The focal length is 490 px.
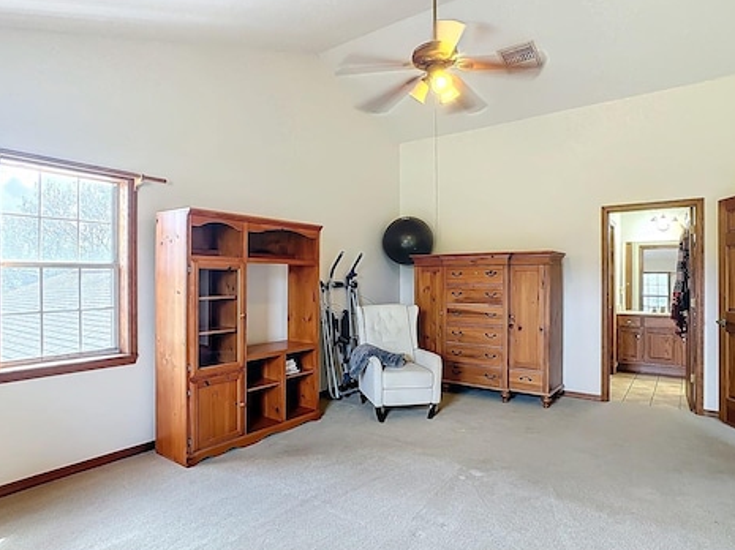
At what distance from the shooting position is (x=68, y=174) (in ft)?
10.6

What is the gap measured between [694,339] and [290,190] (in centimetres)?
430

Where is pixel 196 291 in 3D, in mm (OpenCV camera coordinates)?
(-1235, 119, 3455)

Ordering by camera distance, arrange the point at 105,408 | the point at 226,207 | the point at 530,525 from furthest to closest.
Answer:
the point at 226,207 → the point at 105,408 → the point at 530,525

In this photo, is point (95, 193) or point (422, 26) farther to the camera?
point (422, 26)

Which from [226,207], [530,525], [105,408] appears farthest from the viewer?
[226,207]

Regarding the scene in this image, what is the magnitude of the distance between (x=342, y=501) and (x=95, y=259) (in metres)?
2.39

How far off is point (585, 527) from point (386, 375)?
2.16 metres

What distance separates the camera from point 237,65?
4236 mm

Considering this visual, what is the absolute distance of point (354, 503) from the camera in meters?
2.89

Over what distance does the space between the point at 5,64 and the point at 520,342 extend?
488 cm

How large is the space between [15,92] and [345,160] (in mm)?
3338

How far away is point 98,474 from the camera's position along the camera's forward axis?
10.5 feet

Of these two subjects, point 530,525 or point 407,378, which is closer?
point 530,525

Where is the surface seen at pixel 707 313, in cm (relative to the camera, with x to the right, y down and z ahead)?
(329, 38, 484)

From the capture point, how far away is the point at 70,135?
10.4 feet

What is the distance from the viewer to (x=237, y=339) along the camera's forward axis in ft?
12.6

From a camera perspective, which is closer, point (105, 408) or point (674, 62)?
point (105, 408)

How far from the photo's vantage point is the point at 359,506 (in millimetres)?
2851

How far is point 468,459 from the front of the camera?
142 inches

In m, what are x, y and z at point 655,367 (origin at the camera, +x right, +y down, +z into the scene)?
(3.95, 1.27, 6.85)

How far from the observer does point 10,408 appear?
2.92 metres

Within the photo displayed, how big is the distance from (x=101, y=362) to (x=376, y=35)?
3663 mm
